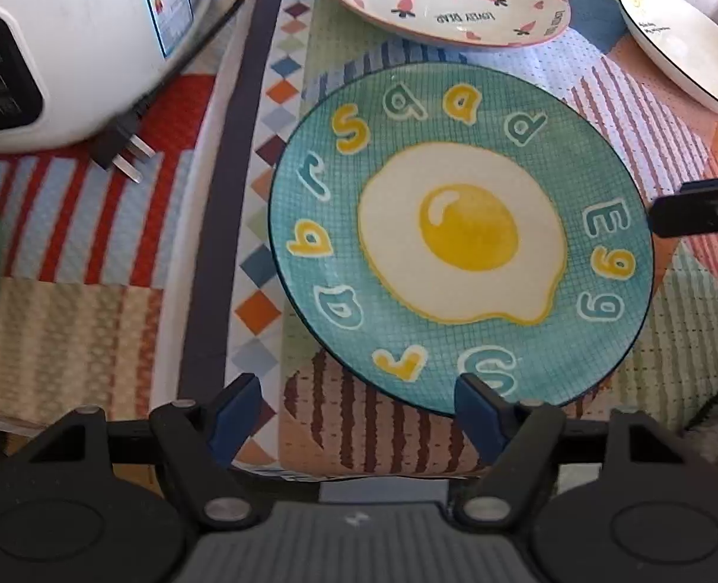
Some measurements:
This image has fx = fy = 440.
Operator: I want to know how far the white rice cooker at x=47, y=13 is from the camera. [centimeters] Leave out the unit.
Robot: 14.1
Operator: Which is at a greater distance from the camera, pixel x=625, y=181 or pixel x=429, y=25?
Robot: pixel x=429, y=25
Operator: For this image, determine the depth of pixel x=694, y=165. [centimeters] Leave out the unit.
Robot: 26.4
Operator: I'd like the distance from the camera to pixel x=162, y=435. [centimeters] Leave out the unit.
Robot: 8.1
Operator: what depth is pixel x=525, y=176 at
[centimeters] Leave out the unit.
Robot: 24.0
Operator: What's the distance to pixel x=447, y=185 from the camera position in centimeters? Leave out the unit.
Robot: 23.6
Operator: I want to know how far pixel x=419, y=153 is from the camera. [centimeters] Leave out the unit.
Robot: 24.2
